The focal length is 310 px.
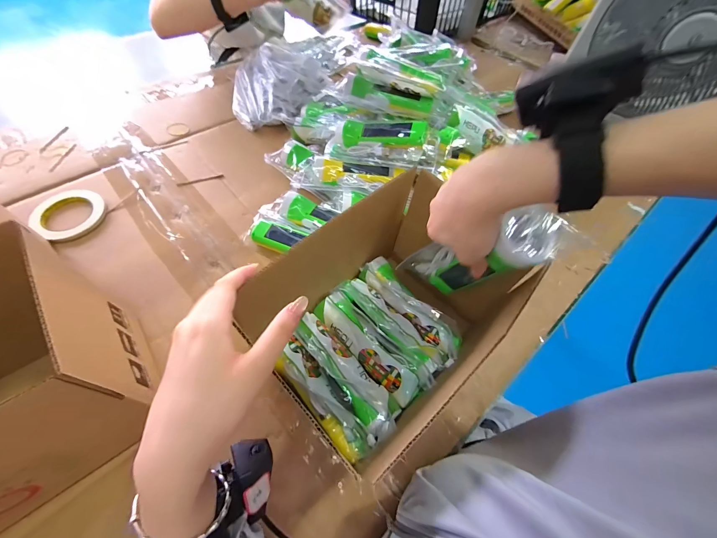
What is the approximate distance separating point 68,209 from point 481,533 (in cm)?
73.8

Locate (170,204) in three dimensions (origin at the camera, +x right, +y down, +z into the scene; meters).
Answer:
(-0.345, -0.119, 0.571)

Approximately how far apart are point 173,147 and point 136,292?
0.355 metres

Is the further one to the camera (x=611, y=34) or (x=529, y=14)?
(x=529, y=14)

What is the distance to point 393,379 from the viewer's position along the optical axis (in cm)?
37.9

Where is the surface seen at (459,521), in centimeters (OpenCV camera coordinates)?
(6.4, 16.1, 19.8)

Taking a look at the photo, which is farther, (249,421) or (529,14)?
(529,14)

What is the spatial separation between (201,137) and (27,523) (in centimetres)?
66.1

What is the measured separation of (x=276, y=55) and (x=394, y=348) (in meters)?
0.700

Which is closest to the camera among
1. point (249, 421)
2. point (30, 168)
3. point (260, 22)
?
point (249, 421)

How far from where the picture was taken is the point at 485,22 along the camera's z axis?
1.113 meters

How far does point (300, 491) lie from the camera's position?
36.2cm

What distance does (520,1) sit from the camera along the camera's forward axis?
1.073 m

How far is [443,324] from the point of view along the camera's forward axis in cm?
40.5

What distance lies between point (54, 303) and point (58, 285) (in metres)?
0.031

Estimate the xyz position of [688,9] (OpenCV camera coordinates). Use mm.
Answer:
(594, -467, 559)

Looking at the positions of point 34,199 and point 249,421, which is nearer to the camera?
point 249,421

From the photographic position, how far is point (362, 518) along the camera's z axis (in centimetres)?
35.6

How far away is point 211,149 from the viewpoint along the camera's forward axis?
663 mm

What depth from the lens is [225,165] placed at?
0.638 metres

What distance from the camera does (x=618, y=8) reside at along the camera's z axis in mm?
602

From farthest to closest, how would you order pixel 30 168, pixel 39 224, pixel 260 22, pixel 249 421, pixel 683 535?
pixel 260 22 → pixel 30 168 → pixel 39 224 → pixel 249 421 → pixel 683 535

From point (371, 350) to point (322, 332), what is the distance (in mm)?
65
